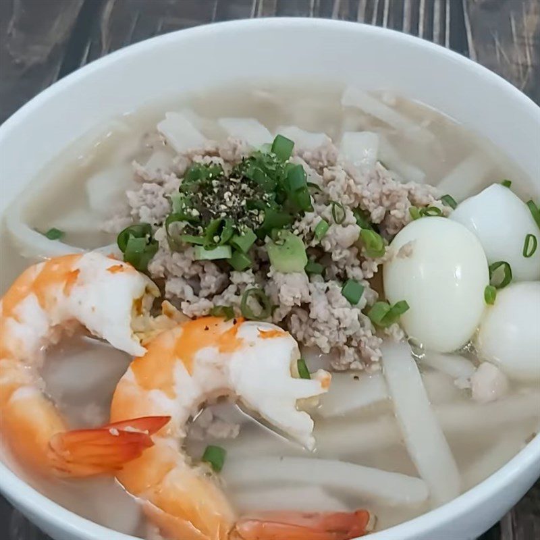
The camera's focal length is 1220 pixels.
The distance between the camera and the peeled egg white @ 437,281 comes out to 27.9 centimeters.
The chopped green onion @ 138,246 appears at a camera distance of 29.0 centimeters.
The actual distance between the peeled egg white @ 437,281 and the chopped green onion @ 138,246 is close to 7.1 centimeters.
